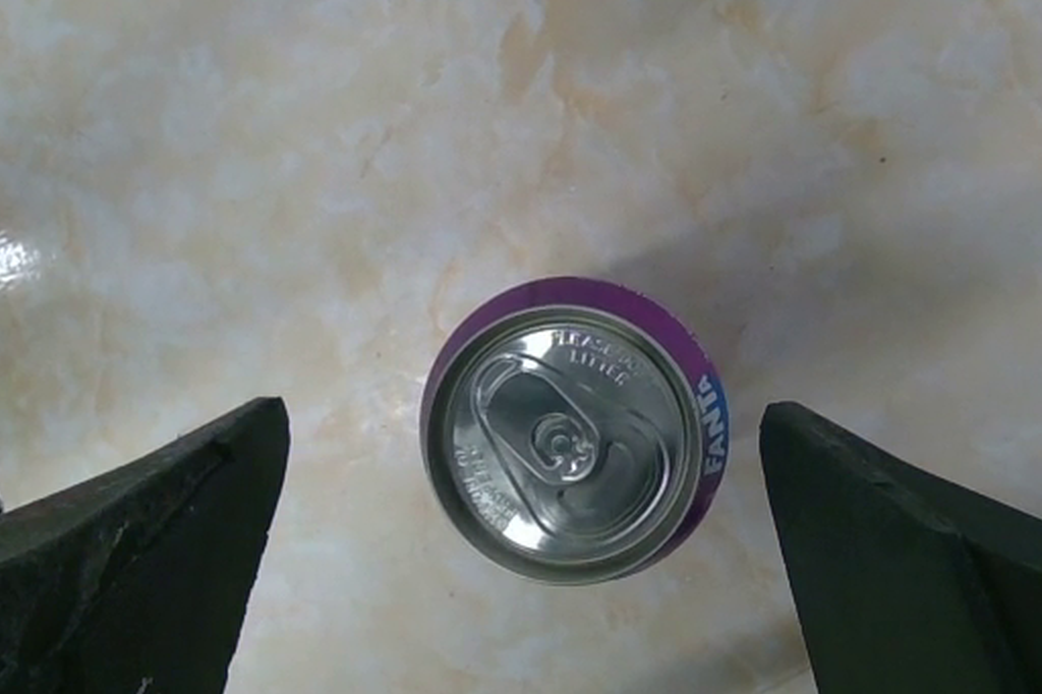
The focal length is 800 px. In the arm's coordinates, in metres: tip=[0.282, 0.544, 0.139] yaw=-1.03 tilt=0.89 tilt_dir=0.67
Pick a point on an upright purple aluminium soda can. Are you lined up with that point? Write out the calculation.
Upright purple aluminium soda can: pixel (572, 454)
Spot straight below the gripper: (528, 408)
Error right in the picture ≈ 0.009 m
Error up in the picture ≈ -0.009 m
Picture right, in the arm's axes = (cos(yaw), sin(yaw)) = (cos(-1.03), sin(-1.03)) = (0.515, -0.857)
Picture up, in the arm's axes = (-sin(yaw), cos(yaw)) = (0.857, 0.515)
Move = error right × picture right + error up × picture up = 0.009 × (0.515, -0.857) + (-0.009) × (0.857, 0.515) = (-0.003, -0.012) m
Goal = tip + move = (0.282, 0.544) + (-0.003, -0.012) = (0.279, 0.532) m
Length of the move = √((-0.003)² + (-0.012)²) = 0.012 m
Lined up (within 0.02 m)? 0.012 < 0.02, so yes
